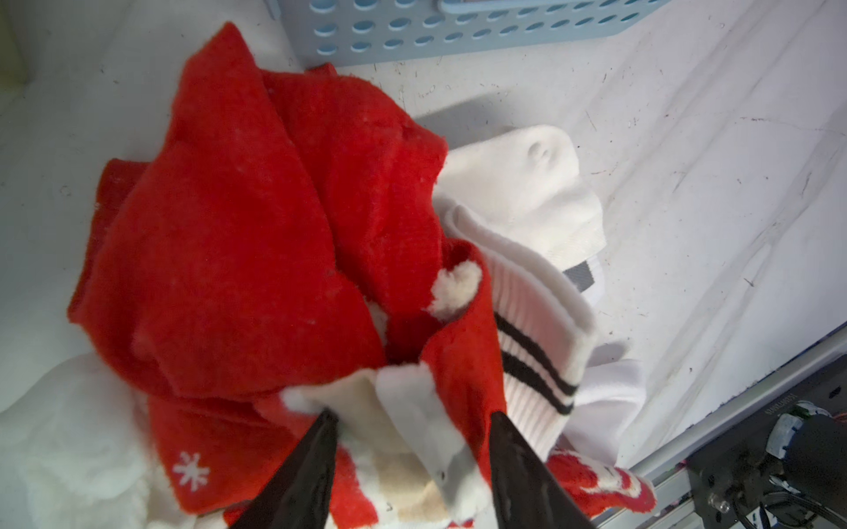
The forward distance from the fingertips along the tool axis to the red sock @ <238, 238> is 1 cm.
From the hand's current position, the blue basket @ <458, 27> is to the right.
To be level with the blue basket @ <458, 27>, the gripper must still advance 10 cm.
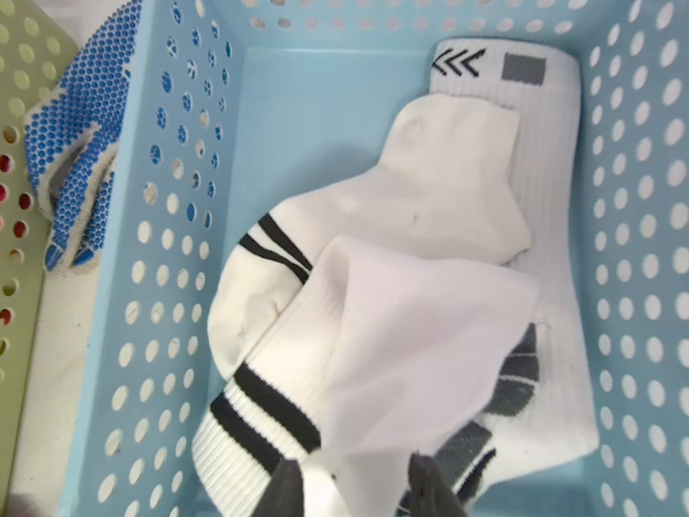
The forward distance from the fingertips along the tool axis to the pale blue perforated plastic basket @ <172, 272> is 9 cm.
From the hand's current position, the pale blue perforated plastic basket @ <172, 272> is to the left.
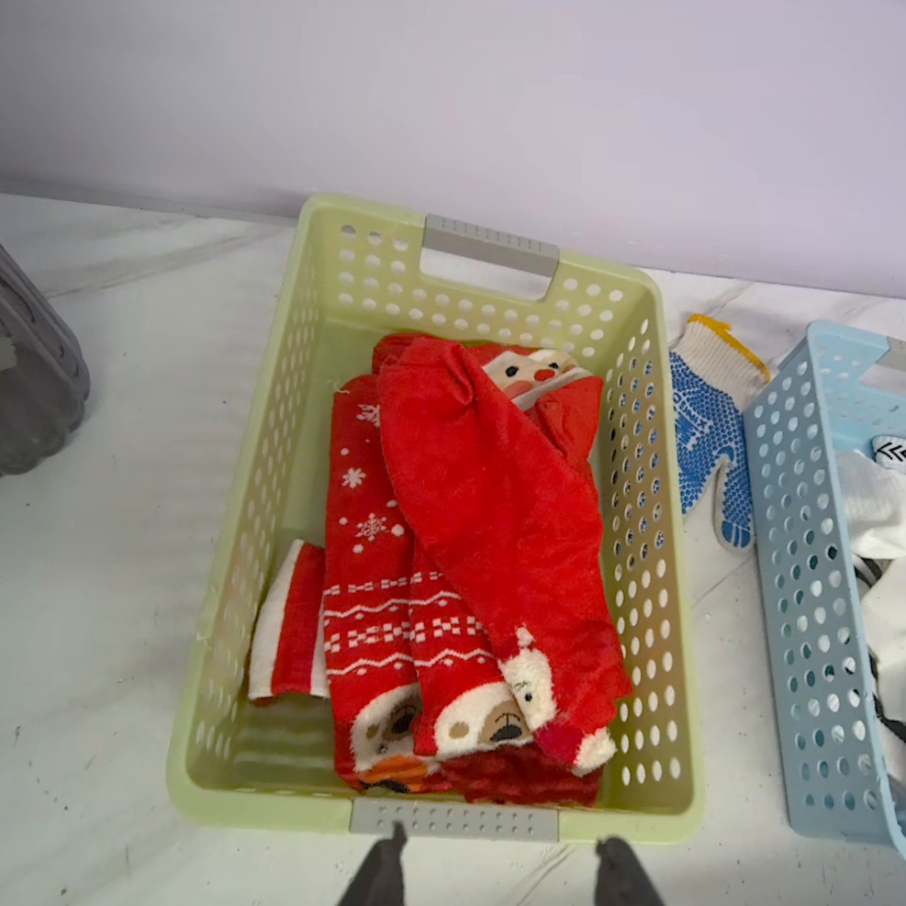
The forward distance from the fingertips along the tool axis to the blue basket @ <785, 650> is 24 cm.
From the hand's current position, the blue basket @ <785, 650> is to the right.
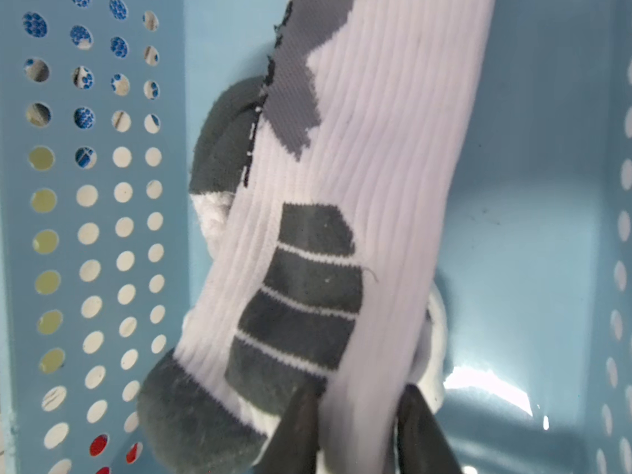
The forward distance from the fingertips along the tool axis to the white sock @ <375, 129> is 5 cm.
